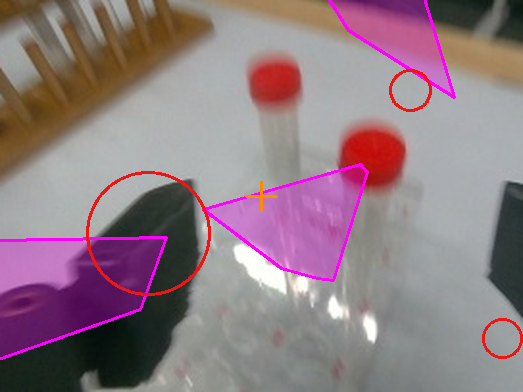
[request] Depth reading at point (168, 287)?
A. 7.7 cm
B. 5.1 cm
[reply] A
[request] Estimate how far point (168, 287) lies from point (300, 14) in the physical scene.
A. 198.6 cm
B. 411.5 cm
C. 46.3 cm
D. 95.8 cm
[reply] C
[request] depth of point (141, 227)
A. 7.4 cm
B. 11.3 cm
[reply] A
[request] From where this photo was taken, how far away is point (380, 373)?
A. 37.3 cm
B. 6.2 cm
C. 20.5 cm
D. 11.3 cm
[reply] C
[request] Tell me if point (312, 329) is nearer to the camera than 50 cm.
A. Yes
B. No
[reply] A
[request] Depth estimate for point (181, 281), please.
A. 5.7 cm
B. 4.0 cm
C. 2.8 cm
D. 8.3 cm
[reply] D
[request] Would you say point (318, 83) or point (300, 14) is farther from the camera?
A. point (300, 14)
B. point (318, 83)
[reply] A
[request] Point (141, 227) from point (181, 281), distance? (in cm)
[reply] 1.5 cm
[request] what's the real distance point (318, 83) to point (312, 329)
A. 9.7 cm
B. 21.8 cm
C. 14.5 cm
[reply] B
